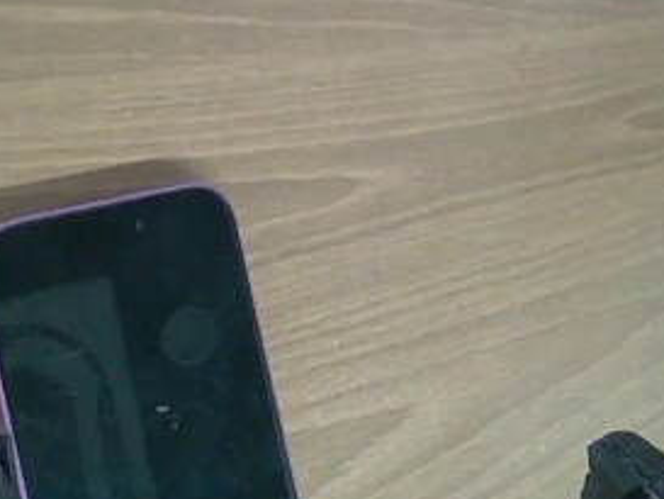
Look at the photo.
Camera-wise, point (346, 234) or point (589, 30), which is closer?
point (346, 234)
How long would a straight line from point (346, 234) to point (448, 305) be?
46 millimetres
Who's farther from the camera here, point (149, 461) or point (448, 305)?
point (448, 305)
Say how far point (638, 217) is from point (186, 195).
211 millimetres
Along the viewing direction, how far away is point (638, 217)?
383 millimetres
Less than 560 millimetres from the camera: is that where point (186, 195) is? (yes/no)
yes
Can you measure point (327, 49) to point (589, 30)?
137 millimetres
